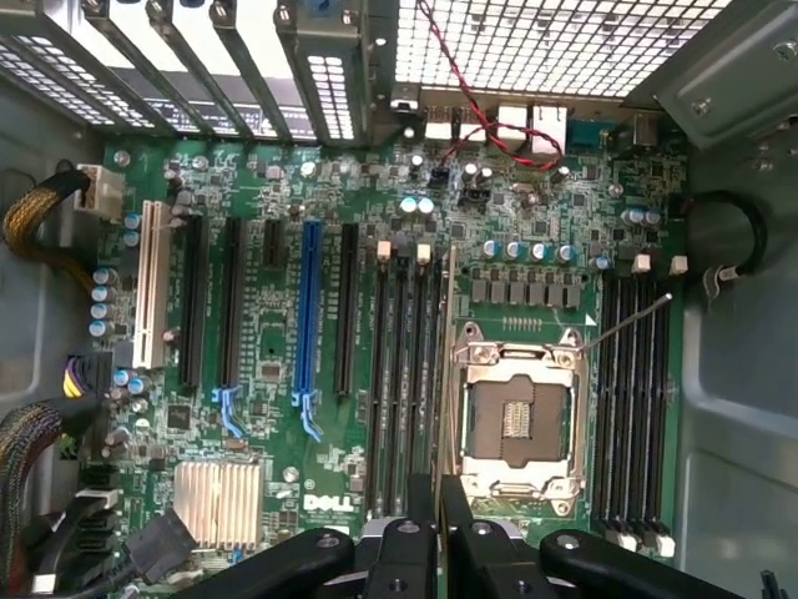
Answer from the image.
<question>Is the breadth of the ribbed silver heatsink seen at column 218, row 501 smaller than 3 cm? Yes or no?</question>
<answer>no</answer>
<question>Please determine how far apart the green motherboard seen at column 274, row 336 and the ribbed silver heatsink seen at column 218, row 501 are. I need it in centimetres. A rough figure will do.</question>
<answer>around 9 cm</answer>
